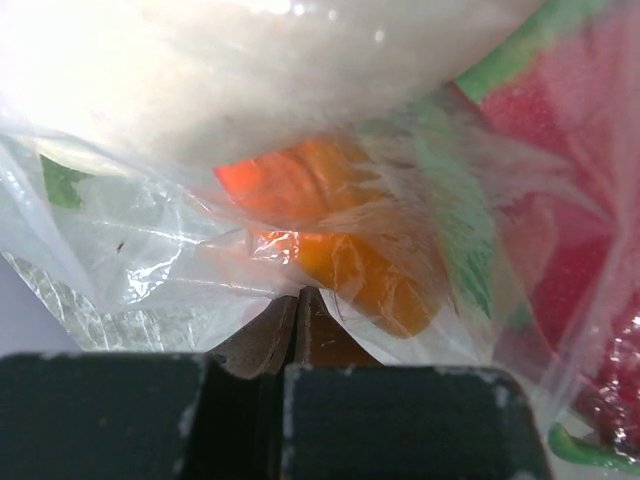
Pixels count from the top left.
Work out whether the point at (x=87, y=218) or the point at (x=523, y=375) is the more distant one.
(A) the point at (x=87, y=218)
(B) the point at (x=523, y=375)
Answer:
(A) the point at (x=87, y=218)
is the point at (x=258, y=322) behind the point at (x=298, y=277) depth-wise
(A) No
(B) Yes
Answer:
(A) No
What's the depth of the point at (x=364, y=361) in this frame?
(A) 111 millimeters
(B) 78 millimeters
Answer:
(B) 78 millimeters
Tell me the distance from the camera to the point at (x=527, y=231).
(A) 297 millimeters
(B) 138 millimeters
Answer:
(B) 138 millimeters
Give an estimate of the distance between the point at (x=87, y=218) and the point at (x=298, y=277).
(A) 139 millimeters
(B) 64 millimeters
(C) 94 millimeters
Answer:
(A) 139 millimeters
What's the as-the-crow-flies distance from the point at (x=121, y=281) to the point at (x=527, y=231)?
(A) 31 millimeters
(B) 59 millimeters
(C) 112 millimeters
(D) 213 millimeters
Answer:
(D) 213 millimeters
